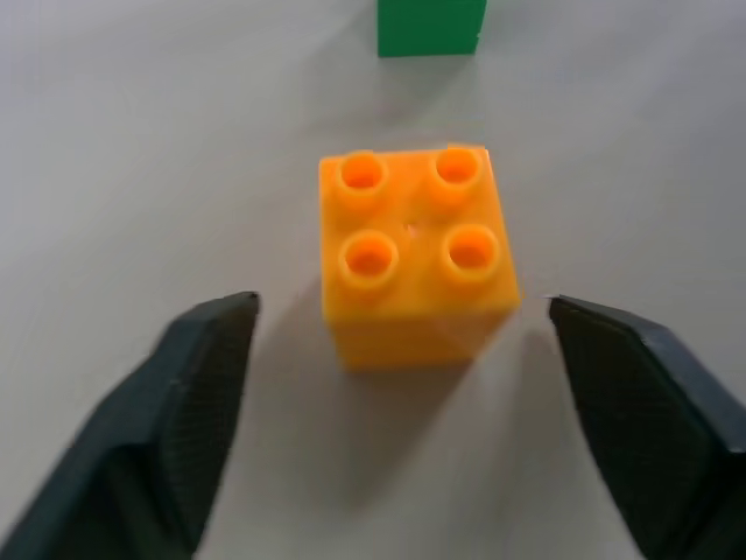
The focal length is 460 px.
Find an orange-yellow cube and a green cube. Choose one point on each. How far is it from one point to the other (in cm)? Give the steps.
Orange-yellow cube: pixel (413, 257), depth ≈ 8.3 cm
Green cube: pixel (429, 27), depth ≈ 13.9 cm
Gap in the image plane ≈ 7.4 cm
Depth gap = 13.9 - 8.3 = 5.6 cm
Straight-line distance = sqrt(gap in the image plane^2 + depth gap^2) = sqrt(7.4^2 + 5.6^2) = 9.3 cm
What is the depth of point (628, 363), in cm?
7.3
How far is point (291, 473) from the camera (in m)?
0.097
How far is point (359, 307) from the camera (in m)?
0.080
